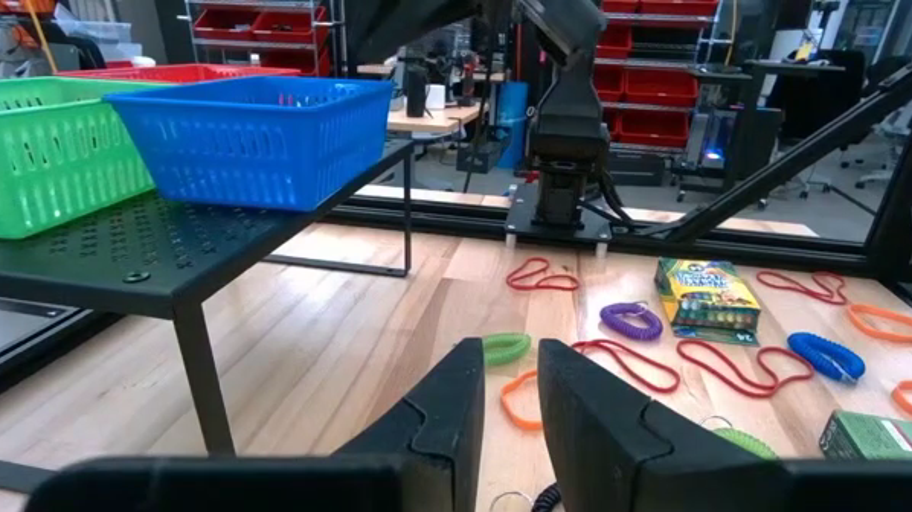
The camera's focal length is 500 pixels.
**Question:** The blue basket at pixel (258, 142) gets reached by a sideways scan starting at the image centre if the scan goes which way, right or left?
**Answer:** left

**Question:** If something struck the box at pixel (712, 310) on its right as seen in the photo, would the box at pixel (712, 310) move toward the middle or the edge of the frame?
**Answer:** the middle

